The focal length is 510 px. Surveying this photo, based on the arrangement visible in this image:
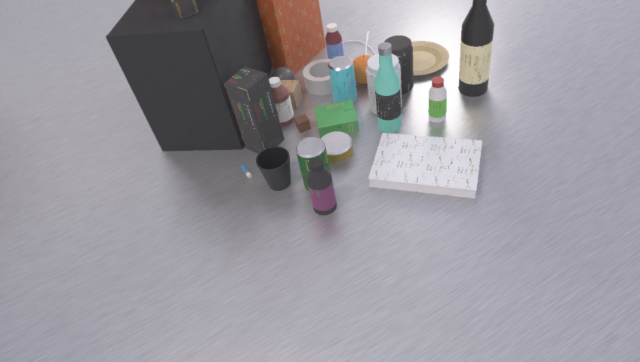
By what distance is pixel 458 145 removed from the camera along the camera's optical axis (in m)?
1.181

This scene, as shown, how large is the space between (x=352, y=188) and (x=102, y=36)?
1.284 m

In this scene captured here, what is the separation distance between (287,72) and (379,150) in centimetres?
40.5

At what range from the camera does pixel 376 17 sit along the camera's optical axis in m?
1.701

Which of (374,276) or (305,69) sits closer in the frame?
(374,276)

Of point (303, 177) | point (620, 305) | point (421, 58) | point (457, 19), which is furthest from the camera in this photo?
point (457, 19)

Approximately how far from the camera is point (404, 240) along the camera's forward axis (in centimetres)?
104.5

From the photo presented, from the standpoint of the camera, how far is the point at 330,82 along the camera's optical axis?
141.5 cm

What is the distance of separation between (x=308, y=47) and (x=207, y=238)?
71.0cm

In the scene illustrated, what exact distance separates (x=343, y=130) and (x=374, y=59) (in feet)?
0.633

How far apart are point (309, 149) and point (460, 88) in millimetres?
500

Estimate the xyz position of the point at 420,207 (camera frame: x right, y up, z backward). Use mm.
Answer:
(218, -56, -1102)

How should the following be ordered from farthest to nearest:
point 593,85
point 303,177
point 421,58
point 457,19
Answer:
point 457,19, point 421,58, point 593,85, point 303,177

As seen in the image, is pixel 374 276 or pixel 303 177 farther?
pixel 303 177

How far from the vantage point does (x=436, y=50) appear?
4.898 feet

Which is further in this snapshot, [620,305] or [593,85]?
[593,85]

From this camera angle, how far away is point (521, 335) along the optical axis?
2.854 feet

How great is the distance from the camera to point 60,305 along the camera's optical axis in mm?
1060

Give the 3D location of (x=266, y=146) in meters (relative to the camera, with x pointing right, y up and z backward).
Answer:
(-0.134, 0.086, -1.276)

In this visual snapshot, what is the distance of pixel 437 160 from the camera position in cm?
115.7

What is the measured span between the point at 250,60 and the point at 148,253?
22.86 inches

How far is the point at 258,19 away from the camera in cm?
145.2

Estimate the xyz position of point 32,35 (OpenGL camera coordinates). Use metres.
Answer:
(-1.130, 0.572, -2.001)
